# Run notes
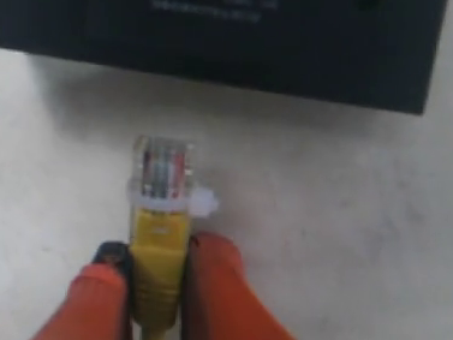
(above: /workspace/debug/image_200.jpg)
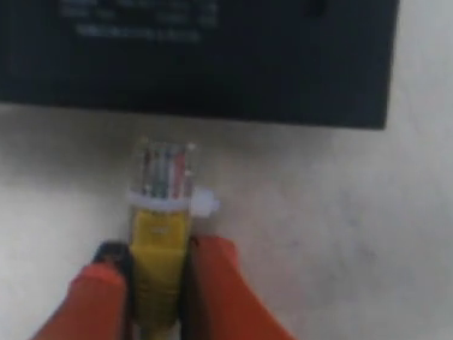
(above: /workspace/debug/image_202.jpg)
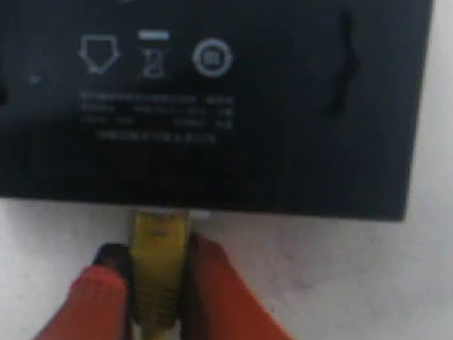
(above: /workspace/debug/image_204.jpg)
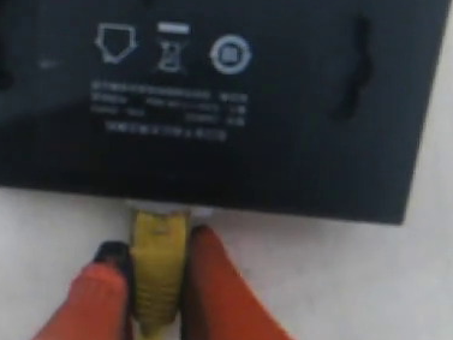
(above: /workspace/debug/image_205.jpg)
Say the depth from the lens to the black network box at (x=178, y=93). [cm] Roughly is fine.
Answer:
9
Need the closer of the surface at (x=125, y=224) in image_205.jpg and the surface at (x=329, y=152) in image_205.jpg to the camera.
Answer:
surface at (x=329, y=152) in image_205.jpg
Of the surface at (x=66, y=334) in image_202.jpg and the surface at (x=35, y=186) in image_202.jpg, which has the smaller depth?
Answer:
surface at (x=66, y=334) in image_202.jpg
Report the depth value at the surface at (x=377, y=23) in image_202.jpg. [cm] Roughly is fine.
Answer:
9
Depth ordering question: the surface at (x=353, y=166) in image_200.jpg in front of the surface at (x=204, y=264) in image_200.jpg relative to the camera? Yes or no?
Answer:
No
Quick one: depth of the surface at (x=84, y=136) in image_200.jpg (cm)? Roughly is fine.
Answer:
14
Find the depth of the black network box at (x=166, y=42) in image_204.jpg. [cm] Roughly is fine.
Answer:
9
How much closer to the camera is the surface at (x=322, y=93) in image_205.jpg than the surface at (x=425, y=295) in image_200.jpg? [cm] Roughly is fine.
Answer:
5
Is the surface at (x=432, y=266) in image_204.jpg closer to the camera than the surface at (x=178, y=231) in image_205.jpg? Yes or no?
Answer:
No
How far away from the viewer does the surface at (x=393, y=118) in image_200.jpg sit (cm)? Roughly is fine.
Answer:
14
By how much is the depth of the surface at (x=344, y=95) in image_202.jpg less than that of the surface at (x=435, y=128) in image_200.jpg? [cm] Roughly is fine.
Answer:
4
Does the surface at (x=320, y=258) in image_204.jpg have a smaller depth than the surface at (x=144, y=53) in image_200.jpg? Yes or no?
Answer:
No
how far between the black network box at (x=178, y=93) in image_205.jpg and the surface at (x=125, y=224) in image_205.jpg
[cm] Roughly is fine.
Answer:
5
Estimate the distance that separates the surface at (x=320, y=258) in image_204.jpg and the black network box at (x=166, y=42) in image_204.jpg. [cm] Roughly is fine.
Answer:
7
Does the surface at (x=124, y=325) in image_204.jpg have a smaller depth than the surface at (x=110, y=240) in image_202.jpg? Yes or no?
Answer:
Yes
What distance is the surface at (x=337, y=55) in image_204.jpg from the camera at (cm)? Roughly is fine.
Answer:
9
